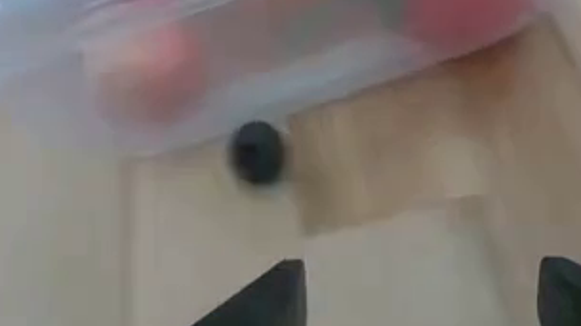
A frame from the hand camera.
**camera to pixel (216, 58) distance pls**
~13.8 cm

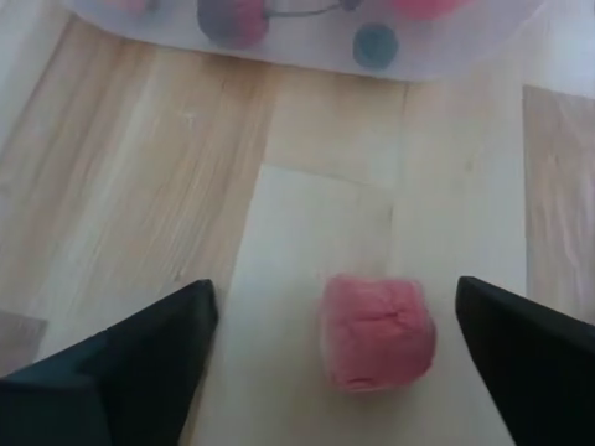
**camera to pixel (319, 123) distance pls**
~13.6 cm

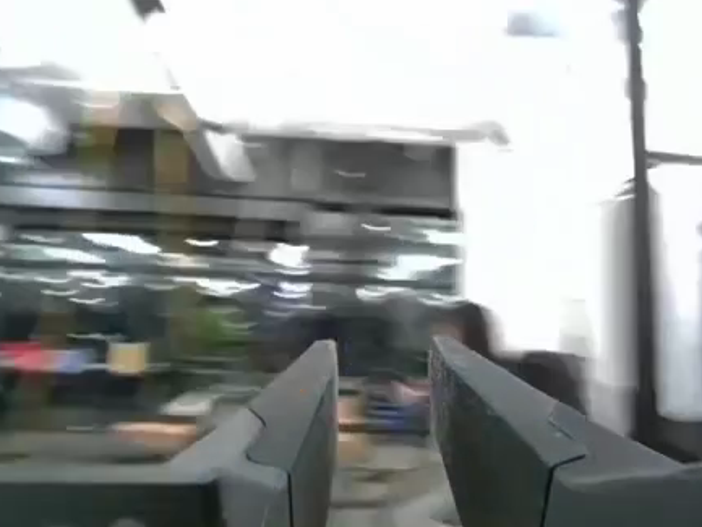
**camera to pixel (483, 145) distance pls**
~381.6 cm

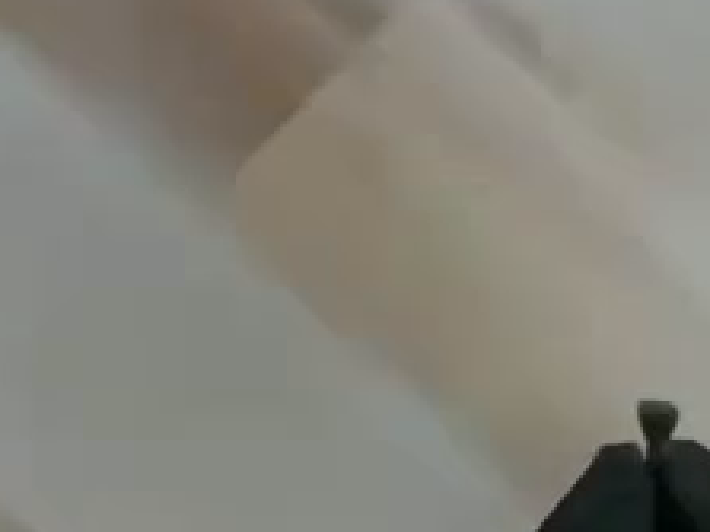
**camera to pixel (157, 479) distance pls**
~12.9 cm

